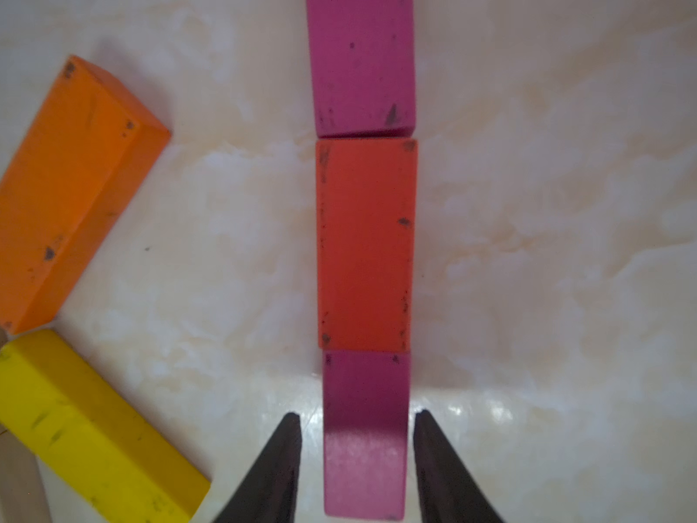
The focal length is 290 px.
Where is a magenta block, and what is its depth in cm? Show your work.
Position in the image: (360, 31)
Endpoints: (311, 68), (414, 67)
Span in pixels = sqrt((414 - 311)^2 + (68 - 67)^2) = 103 px
Actual span ≈ 2.9 cm
Distance = focal length * actual span / span in pixels = 290 * 2.9 / 103 = 8.2 cm
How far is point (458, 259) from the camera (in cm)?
10.1
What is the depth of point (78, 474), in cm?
11.2
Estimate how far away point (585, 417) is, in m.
0.11
